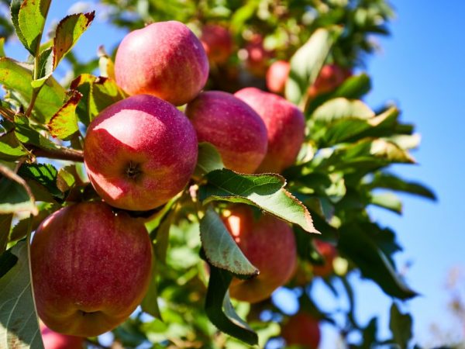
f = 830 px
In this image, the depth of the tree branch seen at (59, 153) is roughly 51.9 cm.
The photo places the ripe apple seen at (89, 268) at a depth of 49.4 cm.
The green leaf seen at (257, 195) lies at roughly 48.0 cm from the camera.
